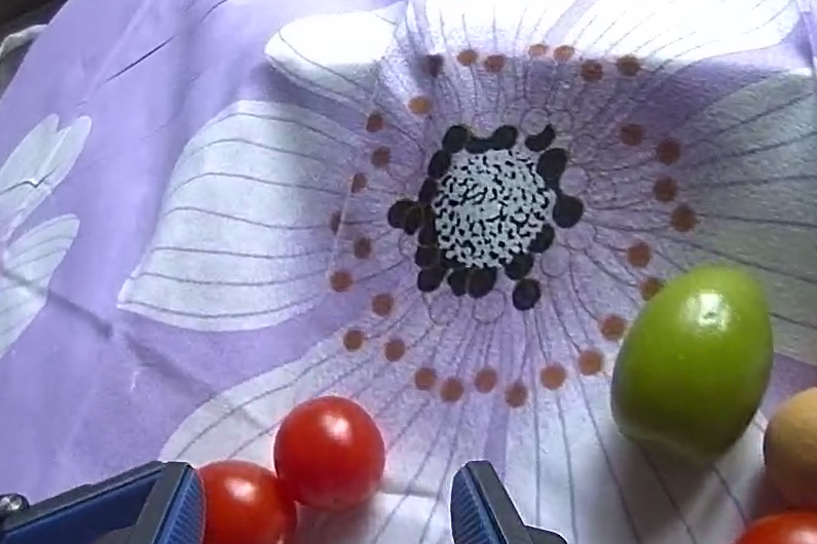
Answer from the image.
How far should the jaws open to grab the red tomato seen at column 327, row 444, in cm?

approximately 2.7 cm

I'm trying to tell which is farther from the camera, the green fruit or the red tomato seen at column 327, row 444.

the red tomato

